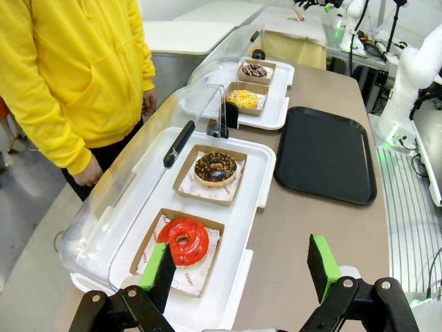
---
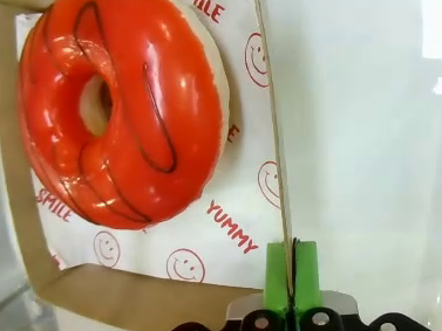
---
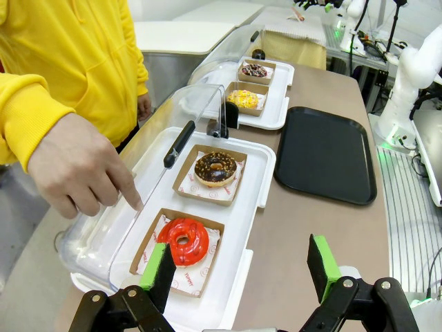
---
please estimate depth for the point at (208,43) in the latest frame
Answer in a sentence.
The z-distance from the camera to the point at (208,43) in the latest frame is 103.2 cm.
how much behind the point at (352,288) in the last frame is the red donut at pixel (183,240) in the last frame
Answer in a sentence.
Depth-wise, the red donut at pixel (183,240) in the last frame exceeds the point at (352,288) in the last frame by 35.6 cm.
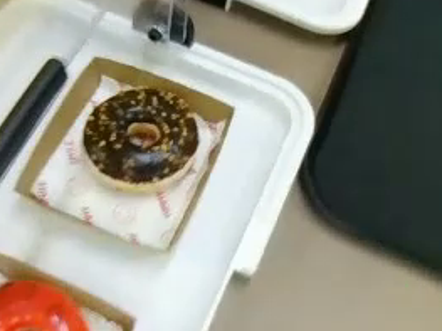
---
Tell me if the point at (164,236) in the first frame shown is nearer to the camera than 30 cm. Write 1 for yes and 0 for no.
0
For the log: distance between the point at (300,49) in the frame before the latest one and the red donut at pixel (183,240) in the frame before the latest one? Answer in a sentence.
The real-world distance between the point at (300,49) in the frame before the latest one and the red donut at pixel (183,240) in the frame before the latest one is approximately 155.3 cm.
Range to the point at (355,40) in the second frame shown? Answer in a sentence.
The point at (355,40) in the second frame shown has a depth from the camera of 18.0 cm.
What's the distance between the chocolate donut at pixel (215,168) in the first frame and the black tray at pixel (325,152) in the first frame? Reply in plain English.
Straight-line distance, the chocolate donut at pixel (215,168) in the first frame to the black tray at pixel (325,152) in the first frame: 30.5 cm.
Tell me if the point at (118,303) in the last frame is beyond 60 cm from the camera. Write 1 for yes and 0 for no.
0
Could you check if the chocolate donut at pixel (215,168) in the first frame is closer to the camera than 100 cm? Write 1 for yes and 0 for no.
1
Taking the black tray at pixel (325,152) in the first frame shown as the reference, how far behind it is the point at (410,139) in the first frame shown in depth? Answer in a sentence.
The camera's distance to the point at (410,139) in the first frame shown is greater than its distance to the black tray at pixel (325,152) in the first frame shown by 20.1 cm.
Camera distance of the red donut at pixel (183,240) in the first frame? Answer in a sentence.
Along the camera's viewing axis, the red donut at pixel (183,240) in the first frame is 44.8 cm out.
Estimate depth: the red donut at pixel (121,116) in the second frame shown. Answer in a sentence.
The red donut at pixel (121,116) in the second frame shown has a depth from the camera of 15.2 cm.
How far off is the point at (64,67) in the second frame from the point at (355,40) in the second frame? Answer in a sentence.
From the point at (355,40) in the second frame to the point at (64,67) in the second frame it is 12.8 cm.
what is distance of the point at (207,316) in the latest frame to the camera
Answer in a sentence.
Relative to the camera, the point at (207,316) in the latest frame sits at a depth of 43.9 cm.
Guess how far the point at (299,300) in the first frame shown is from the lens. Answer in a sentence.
Seen from the camera, the point at (299,300) in the first frame shown lies at a depth of 39.2 cm.
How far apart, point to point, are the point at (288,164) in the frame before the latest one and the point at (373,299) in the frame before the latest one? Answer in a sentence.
Going straight from the point at (288,164) in the frame before the latest one to the point at (373,299) in the frame before the latest one covers 52.6 cm.
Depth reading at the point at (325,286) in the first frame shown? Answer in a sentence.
The point at (325,286) in the first frame shown lies at roughly 10.9 cm from the camera.
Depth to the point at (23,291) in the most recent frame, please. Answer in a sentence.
Relative to the camera, the point at (23,291) in the most recent frame sits at a depth of 40.0 cm.
